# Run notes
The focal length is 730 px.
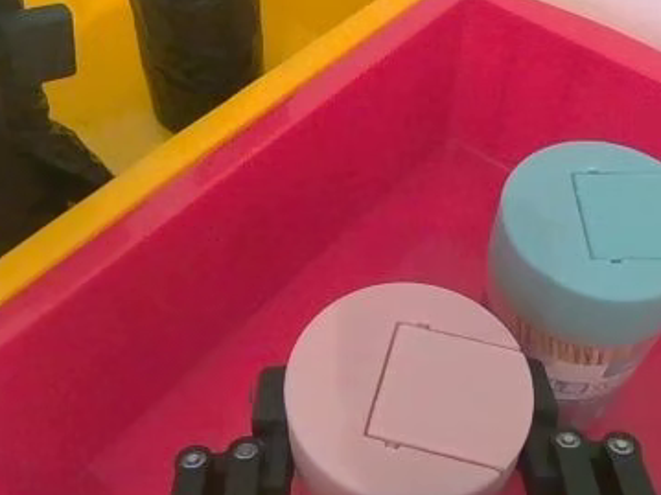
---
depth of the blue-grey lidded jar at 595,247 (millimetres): 157
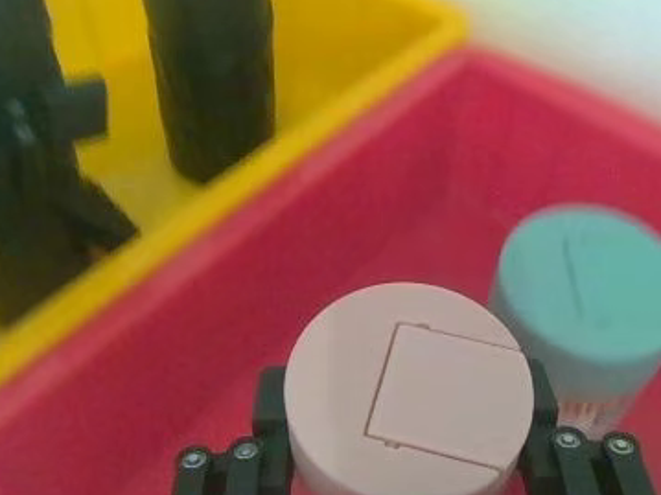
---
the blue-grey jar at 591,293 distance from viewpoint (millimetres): 176
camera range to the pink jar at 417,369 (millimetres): 150
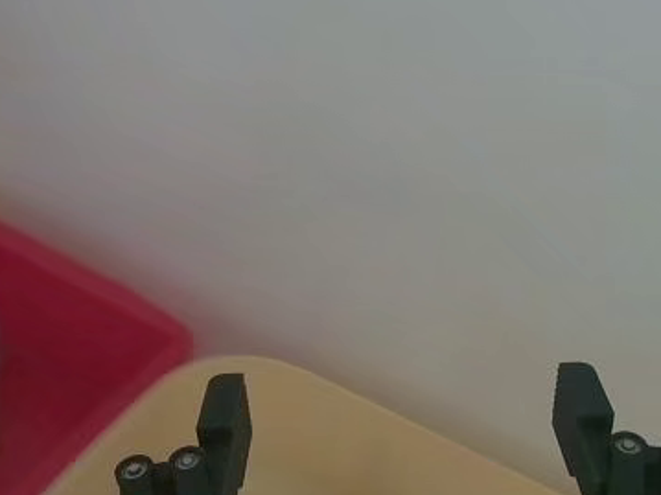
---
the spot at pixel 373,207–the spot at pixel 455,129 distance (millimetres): 56
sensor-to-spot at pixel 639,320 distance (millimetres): 293
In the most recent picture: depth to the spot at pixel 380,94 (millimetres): 304
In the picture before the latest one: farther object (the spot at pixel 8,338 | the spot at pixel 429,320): spot at pixel 8,338
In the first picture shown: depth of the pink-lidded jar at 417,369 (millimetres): 149
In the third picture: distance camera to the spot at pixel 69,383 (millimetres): 388
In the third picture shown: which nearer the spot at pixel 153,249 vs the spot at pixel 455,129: spot at pixel 455,129
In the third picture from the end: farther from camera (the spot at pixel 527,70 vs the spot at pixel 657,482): spot at pixel 527,70
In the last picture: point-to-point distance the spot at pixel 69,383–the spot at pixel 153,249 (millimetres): 83
